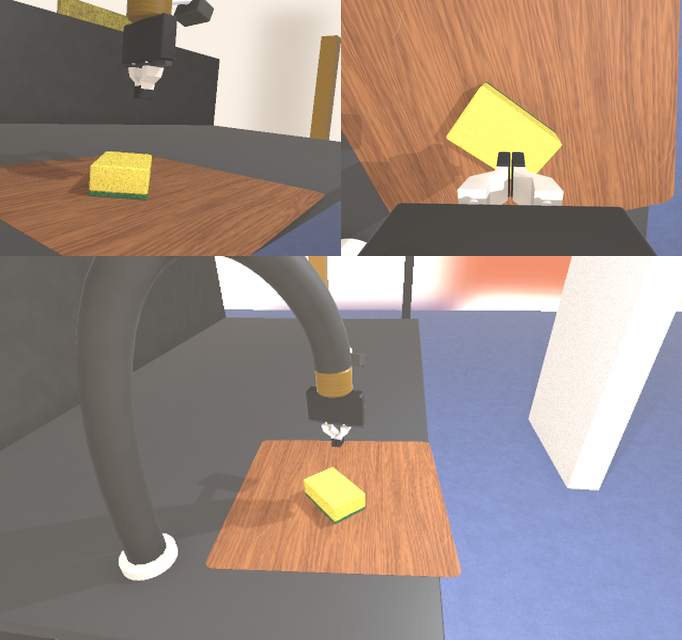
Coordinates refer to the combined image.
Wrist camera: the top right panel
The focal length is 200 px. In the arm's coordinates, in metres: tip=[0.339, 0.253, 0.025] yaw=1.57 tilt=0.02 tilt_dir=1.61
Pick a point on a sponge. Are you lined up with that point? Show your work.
Sponge: pixel (502, 130)
Spot straight below the gripper: (509, 125)
Gap right in the picture ≈ -0.008 m
Gap up in the picture ≈ -0.006 m
Picture right, in the arm's axes = (cos(yaw), sin(yaw)) = (cos(1.57), sin(1.57)) = (0.001, 1.000)
Picture up, in the arm's axes = (-sin(yaw), cos(yaw)) = (-1.000, 0.001)
Move = gap right * picture right + gap up * picture up = -0.008 * (0.001, 1.000) + (-0.006) * (-1.000, 0.001) = (0.006, -0.008) m
Goal = tip + move = (0.339, 0.253) + (0.006, -0.008) = (0.345, 0.245) m
Distance to move = sqrt(0.006^2 + (-0.008)^2) = 0.010 m
Lined up (within 0.02 m)? 0.010 < 0.02, so yes
